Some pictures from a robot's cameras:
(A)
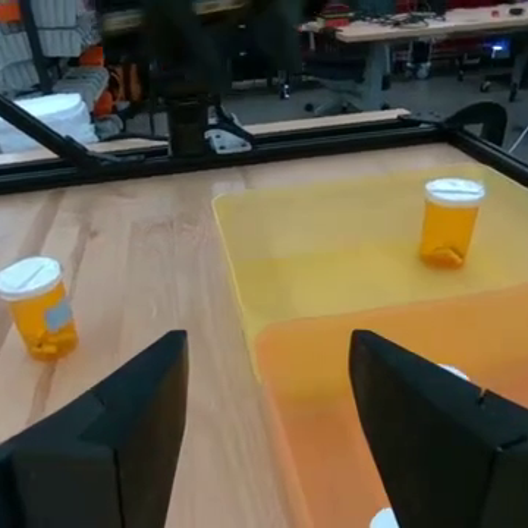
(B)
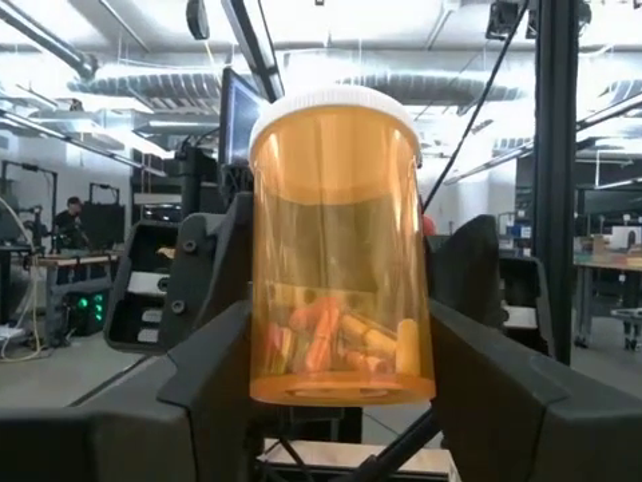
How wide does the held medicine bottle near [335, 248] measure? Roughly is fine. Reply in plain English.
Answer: The real width of the held medicine bottle near [335, 248] is roughly 4 centimeters.
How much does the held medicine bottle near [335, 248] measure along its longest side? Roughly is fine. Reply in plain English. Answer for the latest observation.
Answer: In the real world, the longest dimension of the held medicine bottle near [335, 248] is about 7 centimeters.
